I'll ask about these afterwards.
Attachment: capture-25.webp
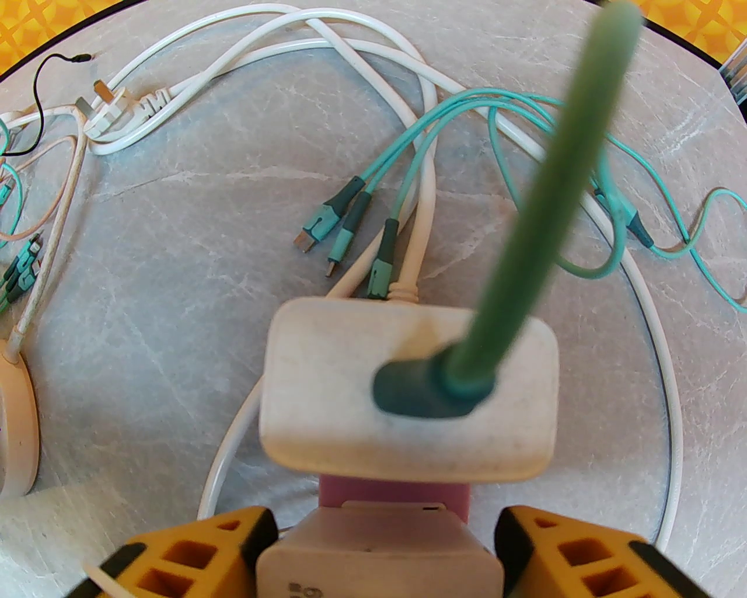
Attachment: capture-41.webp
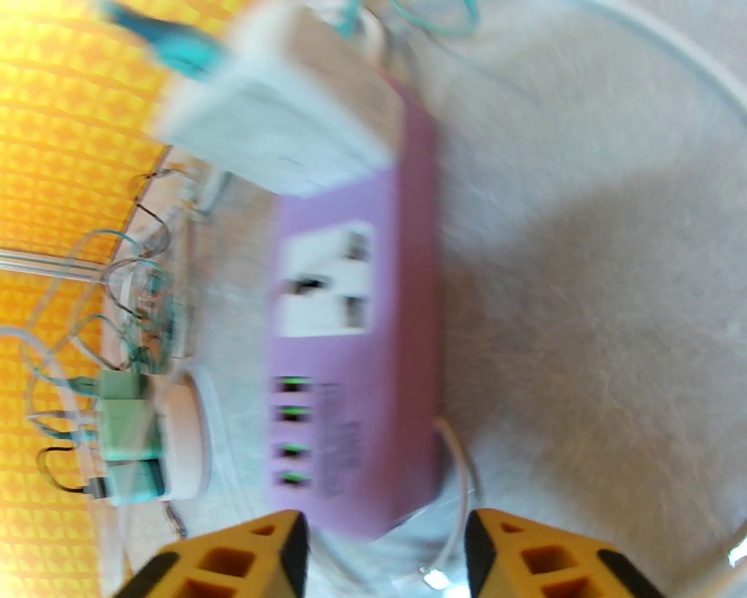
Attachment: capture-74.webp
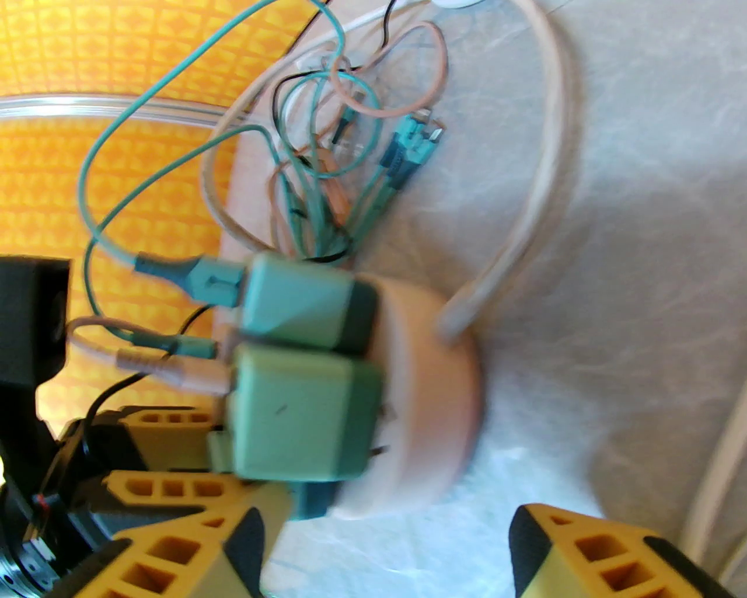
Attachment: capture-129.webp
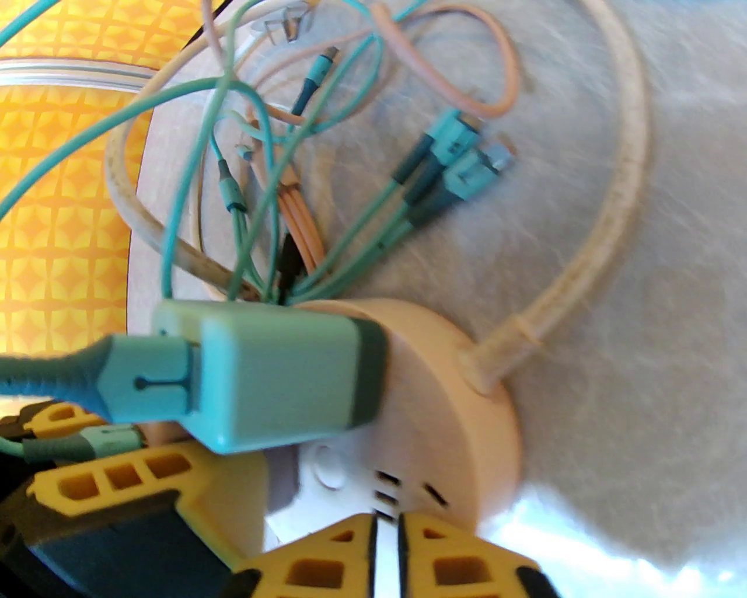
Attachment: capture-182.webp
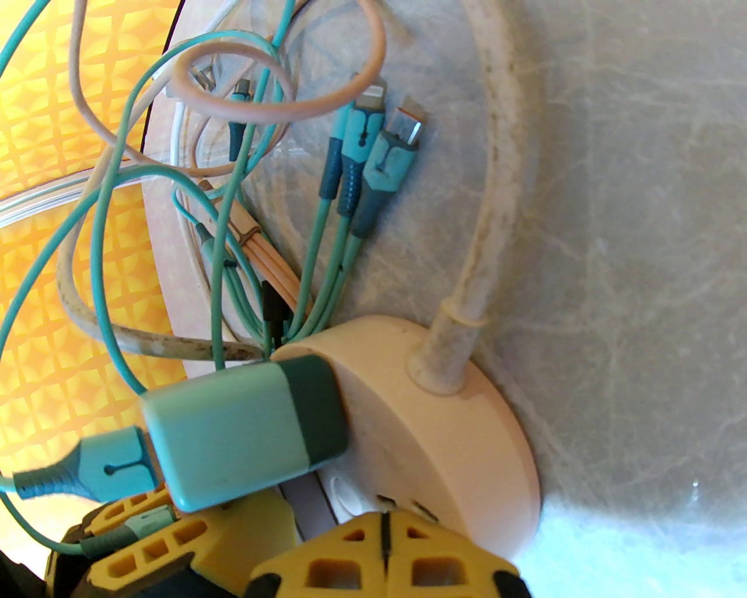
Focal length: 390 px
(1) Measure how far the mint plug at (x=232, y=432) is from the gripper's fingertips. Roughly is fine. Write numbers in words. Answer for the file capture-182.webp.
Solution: forty-three millimetres
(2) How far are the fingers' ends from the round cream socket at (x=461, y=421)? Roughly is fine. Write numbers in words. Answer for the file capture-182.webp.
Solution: thirty-two millimetres
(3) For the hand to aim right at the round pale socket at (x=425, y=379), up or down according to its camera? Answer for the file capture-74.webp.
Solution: up
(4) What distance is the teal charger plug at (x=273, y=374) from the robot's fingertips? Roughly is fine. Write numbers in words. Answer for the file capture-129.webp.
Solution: forty-nine millimetres
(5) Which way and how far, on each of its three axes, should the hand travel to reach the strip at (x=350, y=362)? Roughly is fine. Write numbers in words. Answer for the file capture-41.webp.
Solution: nine millimetres left, twenty-four millimetres up, thirty-four millimetres forward
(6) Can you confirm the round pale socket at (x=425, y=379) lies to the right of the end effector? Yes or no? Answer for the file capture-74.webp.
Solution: yes
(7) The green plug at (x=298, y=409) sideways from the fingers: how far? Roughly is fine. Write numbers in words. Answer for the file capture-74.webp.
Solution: twenty-five millimetres left
